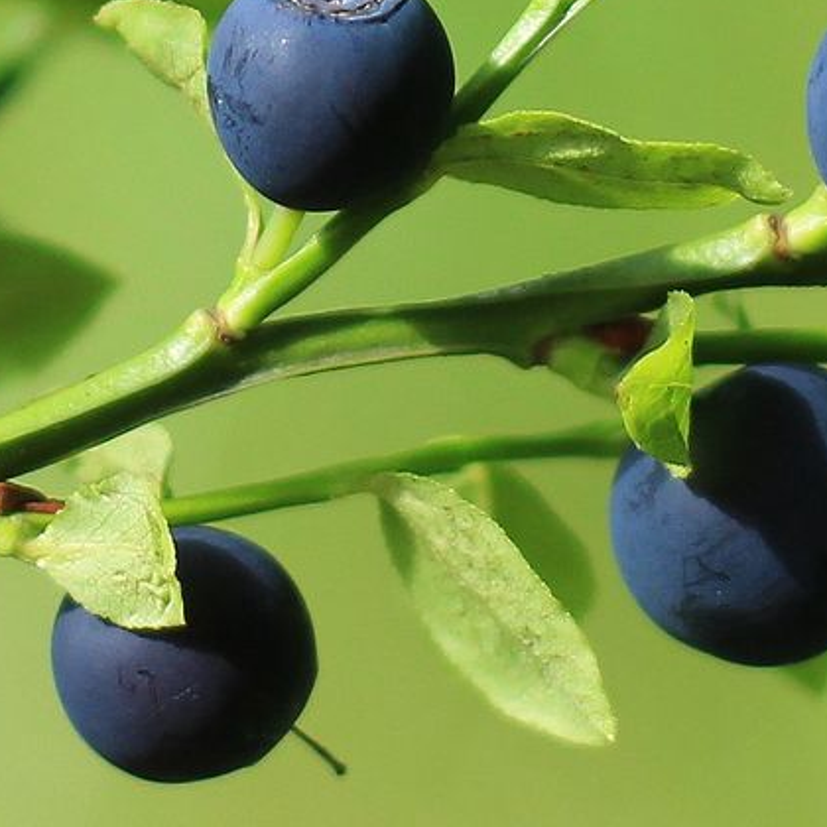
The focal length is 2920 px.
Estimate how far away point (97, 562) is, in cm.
7.4
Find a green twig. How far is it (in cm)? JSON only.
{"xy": [386, 465], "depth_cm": 8.1}
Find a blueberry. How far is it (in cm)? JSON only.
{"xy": [772, 518], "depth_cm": 7.7}
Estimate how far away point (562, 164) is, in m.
0.073
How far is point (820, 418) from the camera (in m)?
0.077
